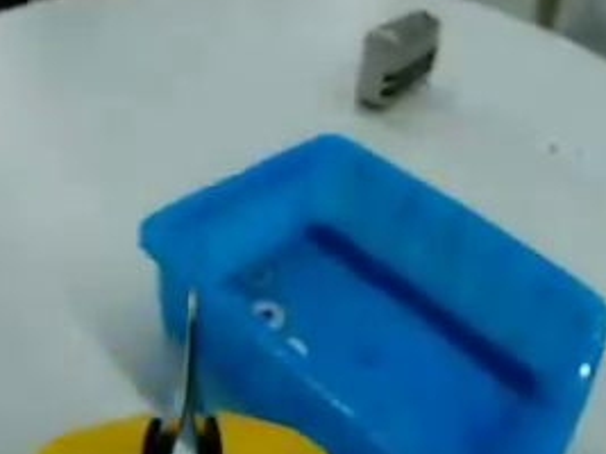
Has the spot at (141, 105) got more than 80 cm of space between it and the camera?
no
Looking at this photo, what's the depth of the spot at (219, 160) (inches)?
12.4 in
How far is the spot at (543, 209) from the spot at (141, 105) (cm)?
32.4 cm
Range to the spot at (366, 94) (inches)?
15.7 in
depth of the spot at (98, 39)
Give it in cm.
46.6 cm
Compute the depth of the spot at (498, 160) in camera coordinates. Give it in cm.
37.4 cm
